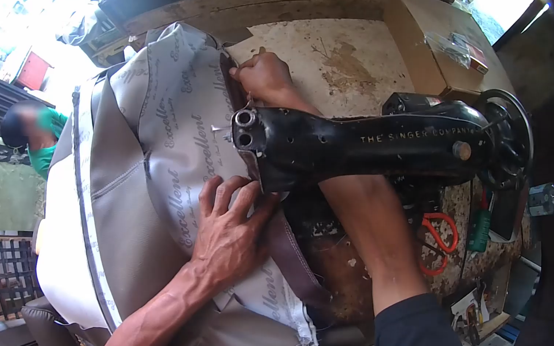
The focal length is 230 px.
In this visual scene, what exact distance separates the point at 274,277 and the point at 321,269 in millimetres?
75

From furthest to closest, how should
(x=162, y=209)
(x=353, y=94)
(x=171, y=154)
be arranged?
(x=353, y=94)
(x=171, y=154)
(x=162, y=209)

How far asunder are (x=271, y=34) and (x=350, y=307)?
51.3cm

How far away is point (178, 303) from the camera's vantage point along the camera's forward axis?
22.8 cm

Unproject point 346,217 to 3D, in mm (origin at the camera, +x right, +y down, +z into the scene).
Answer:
(85, 53, 260)

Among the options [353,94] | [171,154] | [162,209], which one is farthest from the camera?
[353,94]

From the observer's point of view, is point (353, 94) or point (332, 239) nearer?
point (332, 239)

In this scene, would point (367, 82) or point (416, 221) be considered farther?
point (367, 82)

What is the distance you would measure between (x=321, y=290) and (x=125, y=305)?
0.958 ft

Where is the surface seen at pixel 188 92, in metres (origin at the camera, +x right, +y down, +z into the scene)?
(-0.143, -0.137, 0.336)

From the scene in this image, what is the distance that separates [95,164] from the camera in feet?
0.95

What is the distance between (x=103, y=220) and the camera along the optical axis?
0.27 meters

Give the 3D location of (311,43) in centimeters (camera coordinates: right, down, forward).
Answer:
(7.2, -25.3, 38.4)

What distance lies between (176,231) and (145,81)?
0.21m

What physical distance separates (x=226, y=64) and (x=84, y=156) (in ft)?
1.08

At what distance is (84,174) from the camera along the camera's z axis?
1.030 ft

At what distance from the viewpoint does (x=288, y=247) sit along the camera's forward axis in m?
0.27

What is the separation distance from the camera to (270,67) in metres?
0.29

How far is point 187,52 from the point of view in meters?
0.30

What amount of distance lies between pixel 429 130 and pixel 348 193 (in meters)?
0.12

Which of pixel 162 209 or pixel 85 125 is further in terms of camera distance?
pixel 85 125

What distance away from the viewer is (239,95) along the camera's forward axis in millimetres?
336

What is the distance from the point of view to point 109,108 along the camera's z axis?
26.9 cm
